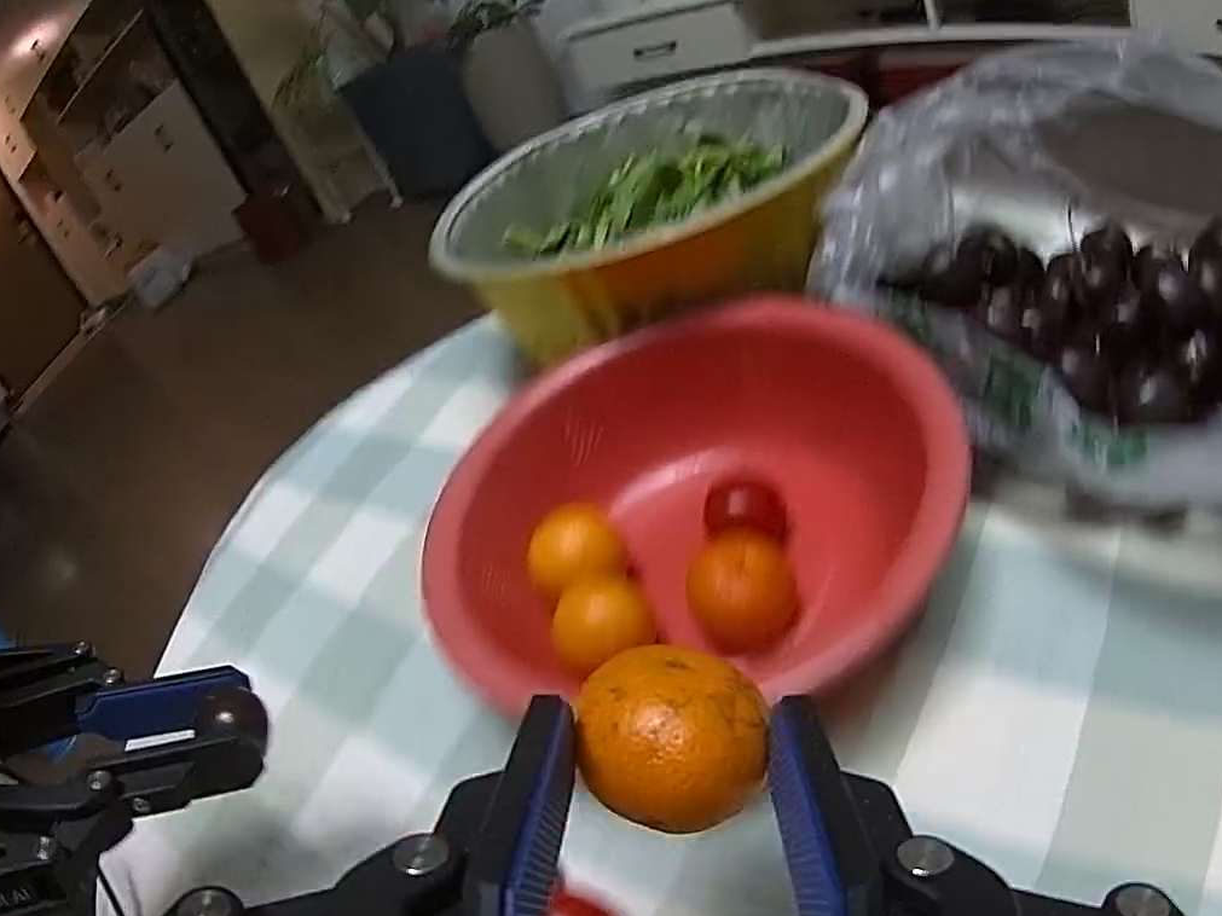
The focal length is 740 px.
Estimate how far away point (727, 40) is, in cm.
161.4
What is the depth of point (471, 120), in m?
2.128
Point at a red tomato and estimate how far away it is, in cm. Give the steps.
Pixel: (742, 500)
Endpoints: (705, 504), (787, 512)
Apparent span = √((787 − 705)² + (512 − 504)²) = 82 px
Actual span ≈ 3.1 cm
Distance from the camera = focal length × actual span ÷ apparent span = 740 × 3.1 ÷ 82 = 28.0 cm
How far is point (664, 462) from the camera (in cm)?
33.1
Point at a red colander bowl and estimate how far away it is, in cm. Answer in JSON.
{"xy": [803, 396], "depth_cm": 30.0}
